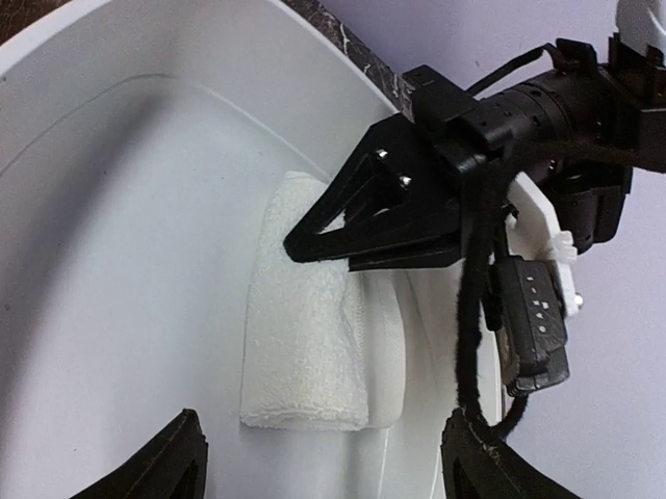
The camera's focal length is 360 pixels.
Operator: How far is the surface at (x=610, y=425) from where the picture was taken?
Robot: 32.7 centimeters
Operator: closer one? the surface at (x=158, y=313) / the surface at (x=40, y=422)
Robot: the surface at (x=40, y=422)
Operator: How far into the scene is the surface at (x=322, y=256), counting from the camera?
Robot: 16.4 centimeters
Operator: camera distance: the surface at (x=206, y=424) less than the surface at (x=80, y=348)?
Robot: nope
Operator: I need to know if the surface at (x=572, y=391) is closer than 20 centimeters to the camera.
Robot: nope
